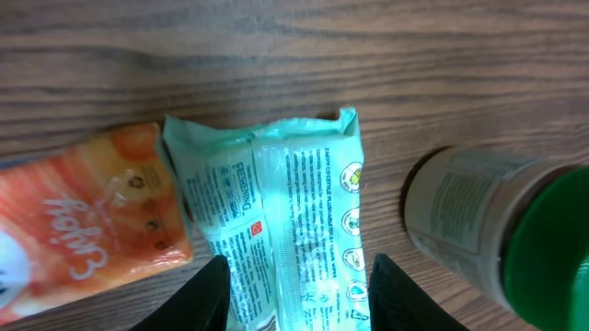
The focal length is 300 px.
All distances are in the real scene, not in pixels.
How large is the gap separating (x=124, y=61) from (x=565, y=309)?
17.4cm

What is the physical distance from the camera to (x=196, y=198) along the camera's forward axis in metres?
0.114

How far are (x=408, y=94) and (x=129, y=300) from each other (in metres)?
0.166

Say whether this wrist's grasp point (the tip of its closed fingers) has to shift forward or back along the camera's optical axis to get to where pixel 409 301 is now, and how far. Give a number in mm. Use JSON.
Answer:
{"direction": "back", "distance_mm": 31}

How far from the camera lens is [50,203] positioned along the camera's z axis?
10.2 centimetres

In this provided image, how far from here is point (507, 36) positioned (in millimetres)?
164

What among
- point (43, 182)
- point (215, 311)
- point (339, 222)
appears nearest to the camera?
point (215, 311)

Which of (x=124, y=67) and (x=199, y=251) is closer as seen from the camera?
(x=124, y=67)

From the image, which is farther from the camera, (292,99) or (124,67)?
(292,99)

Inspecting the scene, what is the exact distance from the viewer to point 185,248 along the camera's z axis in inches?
4.63

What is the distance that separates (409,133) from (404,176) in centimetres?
2.3

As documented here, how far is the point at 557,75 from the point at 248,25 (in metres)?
0.187

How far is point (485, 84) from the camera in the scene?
0.166 m

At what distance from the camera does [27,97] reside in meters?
0.109

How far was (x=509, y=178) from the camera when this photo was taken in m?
0.116

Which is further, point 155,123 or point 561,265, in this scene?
point 155,123

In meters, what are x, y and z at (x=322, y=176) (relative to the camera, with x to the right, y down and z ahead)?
(0.011, 0.004, 0.125)

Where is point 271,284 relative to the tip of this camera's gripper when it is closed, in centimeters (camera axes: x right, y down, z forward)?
(-1.0, 1.9, 3.7)

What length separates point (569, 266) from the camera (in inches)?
3.56

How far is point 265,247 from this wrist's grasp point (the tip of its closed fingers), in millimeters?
36

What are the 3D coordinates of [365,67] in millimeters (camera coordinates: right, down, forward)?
(34, -48, 144)

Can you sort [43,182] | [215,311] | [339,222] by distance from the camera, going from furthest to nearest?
[339,222] > [43,182] > [215,311]

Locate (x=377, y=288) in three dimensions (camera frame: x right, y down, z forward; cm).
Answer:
(2.2, 3.2, 7.9)

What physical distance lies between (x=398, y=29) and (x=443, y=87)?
0.040 metres

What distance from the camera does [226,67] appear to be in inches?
4.96

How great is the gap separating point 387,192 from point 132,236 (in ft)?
0.401

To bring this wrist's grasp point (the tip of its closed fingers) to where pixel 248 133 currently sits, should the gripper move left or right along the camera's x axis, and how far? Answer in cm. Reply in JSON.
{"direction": "left", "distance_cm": 1.8}
